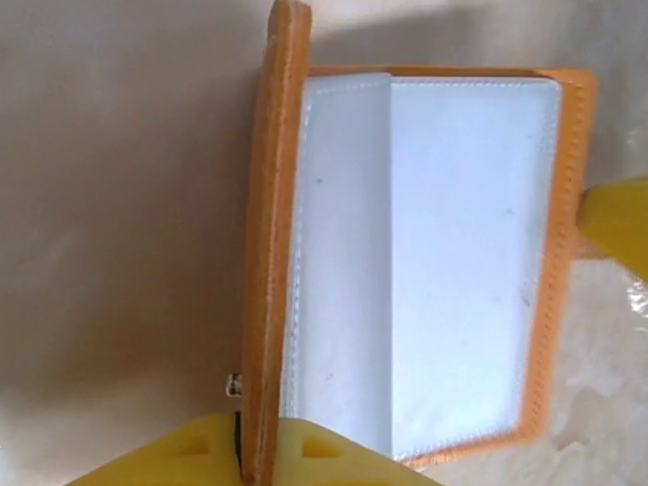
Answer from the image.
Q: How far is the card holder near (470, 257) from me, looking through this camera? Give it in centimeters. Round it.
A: ~15 centimeters
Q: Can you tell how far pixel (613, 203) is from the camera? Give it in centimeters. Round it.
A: ~18 centimeters
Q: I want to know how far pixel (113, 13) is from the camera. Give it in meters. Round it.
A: ~0.11 meters
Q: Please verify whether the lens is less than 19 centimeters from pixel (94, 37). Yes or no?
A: Yes
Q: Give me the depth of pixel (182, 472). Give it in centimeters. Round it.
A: ~7 centimeters
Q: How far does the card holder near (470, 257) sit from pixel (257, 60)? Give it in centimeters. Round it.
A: ~7 centimeters
